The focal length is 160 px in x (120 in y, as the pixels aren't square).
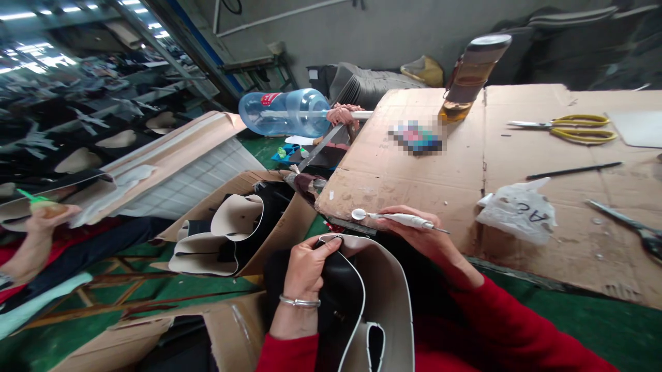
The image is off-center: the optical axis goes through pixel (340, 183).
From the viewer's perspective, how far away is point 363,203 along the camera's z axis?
37.1cm

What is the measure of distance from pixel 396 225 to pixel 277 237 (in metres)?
0.604

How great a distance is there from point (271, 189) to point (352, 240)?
0.872 meters

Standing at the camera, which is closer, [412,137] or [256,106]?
[412,137]

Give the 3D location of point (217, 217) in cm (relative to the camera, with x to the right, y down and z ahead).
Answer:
(-54.9, 19.9, 72.1)

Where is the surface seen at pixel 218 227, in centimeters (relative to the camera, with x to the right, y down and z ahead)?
(-51.3, 24.3, 67.7)

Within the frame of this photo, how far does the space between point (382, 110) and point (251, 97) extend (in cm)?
58.8

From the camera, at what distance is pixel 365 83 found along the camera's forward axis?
0.860 meters

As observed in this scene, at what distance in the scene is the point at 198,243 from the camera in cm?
72.8

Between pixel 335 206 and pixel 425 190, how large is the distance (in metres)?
0.209

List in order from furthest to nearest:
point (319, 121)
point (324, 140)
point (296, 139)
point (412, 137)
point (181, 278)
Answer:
point (296, 139), point (181, 278), point (319, 121), point (324, 140), point (412, 137)

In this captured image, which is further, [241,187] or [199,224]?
[241,187]

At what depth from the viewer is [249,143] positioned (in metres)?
1.975

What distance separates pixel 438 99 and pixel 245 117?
80.6cm

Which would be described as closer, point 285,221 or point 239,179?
point 285,221

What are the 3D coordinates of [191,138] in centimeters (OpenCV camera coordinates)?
(-93.6, -37.8, 101.3)

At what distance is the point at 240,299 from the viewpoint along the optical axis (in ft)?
1.560

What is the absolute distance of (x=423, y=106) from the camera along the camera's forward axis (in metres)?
0.550

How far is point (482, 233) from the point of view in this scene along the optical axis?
29.4cm

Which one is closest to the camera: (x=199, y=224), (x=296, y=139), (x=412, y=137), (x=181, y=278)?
(x=412, y=137)

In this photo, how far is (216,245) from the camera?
32.05 inches

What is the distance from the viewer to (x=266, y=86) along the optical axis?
1.741 m

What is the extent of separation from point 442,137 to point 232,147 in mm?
1154
